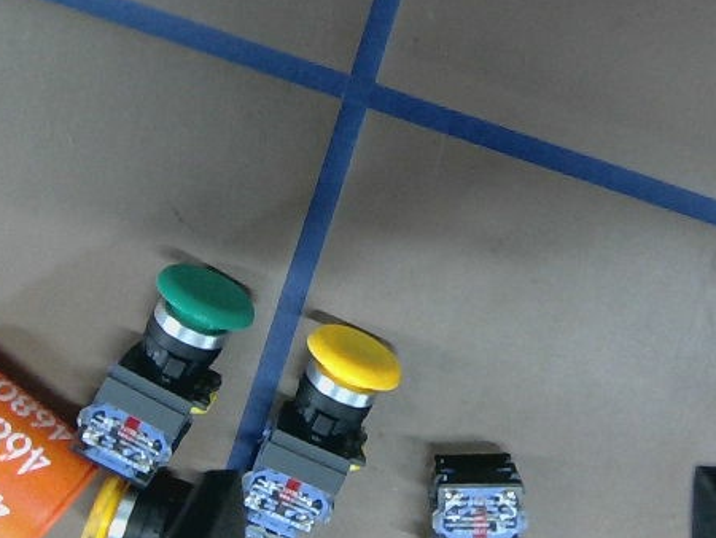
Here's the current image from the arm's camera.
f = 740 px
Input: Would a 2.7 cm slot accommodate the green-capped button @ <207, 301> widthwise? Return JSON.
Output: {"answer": false}
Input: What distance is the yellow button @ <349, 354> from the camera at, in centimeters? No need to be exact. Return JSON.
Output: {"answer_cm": 27}
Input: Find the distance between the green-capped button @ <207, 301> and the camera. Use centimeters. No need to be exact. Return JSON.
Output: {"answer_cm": 27}
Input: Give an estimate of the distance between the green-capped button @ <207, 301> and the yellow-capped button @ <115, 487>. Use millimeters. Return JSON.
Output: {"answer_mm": 81}
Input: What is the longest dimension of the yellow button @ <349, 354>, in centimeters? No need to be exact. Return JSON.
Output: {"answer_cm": 4}
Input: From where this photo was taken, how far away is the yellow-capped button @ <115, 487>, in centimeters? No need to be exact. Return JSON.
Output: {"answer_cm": 28}
